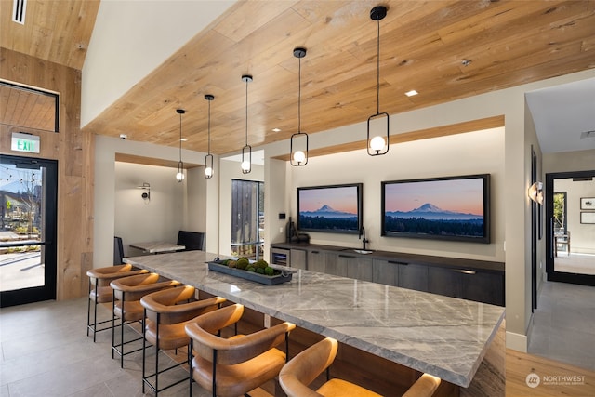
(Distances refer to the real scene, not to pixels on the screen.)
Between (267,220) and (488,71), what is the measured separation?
4.26m

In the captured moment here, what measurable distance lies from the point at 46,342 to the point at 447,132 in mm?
5476

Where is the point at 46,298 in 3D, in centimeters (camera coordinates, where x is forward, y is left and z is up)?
(479, 404, -162)

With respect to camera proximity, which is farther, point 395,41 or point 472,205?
point 472,205

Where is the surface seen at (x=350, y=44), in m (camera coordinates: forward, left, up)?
(2.35, -0.42, 1.22)

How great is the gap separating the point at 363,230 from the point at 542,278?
4.44 meters

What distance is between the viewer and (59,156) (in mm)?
4816

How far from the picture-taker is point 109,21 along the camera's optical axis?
388cm

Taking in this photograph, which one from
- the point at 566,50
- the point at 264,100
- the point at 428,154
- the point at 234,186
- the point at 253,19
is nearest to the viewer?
the point at 253,19

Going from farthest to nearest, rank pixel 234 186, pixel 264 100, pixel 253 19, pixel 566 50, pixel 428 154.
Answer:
pixel 234 186
pixel 428 154
pixel 264 100
pixel 566 50
pixel 253 19

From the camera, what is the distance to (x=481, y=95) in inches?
134

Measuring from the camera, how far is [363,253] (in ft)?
15.0

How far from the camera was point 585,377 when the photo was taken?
2734 millimetres

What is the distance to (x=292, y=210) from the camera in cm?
627

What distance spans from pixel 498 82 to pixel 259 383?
3.50 meters

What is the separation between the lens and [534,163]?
417 cm

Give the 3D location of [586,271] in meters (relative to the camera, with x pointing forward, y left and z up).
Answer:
(6.50, -6.32, -1.59)

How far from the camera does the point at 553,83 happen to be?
2984 mm

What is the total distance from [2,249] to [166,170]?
11.3ft

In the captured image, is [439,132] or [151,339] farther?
[439,132]

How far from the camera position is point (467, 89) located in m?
3.26

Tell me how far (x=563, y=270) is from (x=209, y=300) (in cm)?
796

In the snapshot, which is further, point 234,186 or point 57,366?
point 234,186
